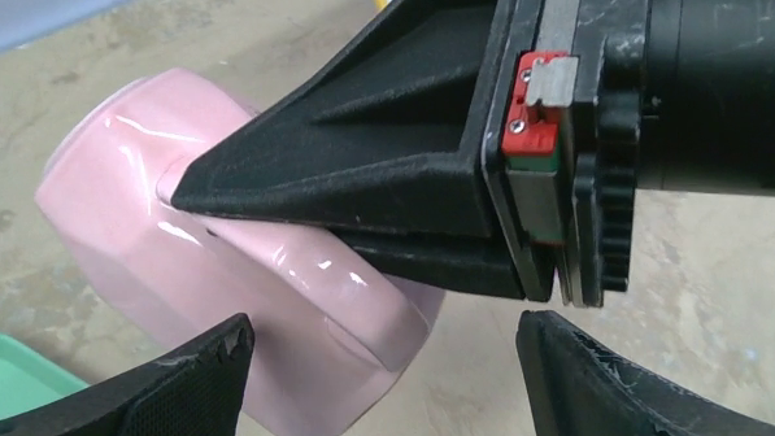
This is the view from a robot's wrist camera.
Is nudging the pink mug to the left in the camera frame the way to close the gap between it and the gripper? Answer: no
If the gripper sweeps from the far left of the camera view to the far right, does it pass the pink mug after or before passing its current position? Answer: before
